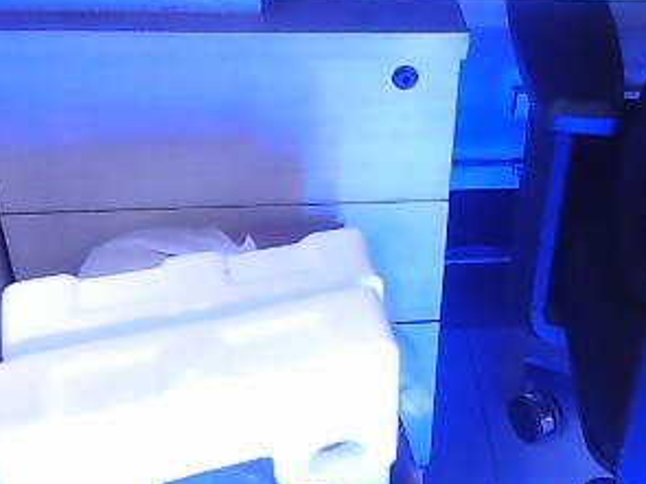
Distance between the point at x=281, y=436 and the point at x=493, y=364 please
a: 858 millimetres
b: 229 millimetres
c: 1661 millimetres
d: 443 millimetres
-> a
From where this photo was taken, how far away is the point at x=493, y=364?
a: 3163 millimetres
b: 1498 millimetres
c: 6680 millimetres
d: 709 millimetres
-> b
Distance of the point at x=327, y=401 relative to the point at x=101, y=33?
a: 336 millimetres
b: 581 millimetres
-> a
